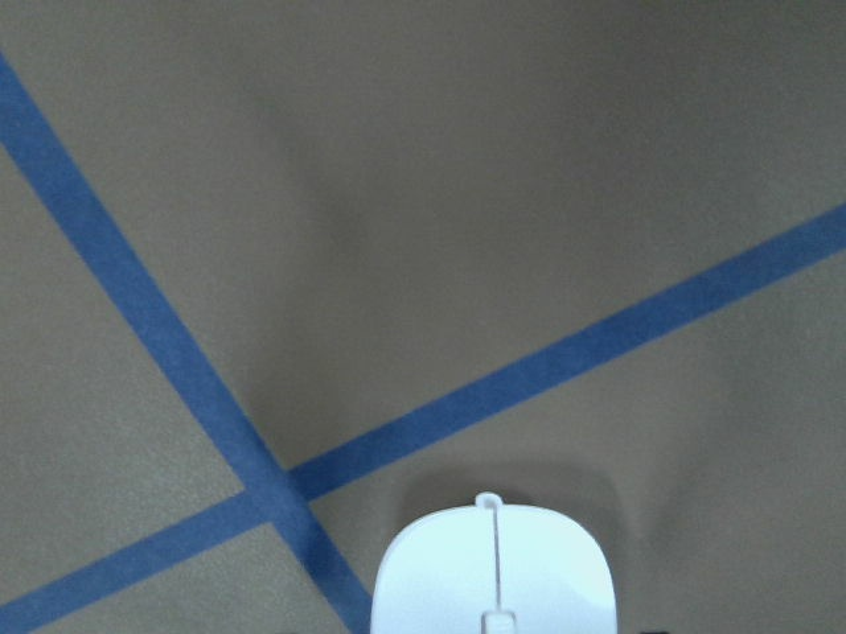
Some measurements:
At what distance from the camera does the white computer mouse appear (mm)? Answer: About 145 millimetres.
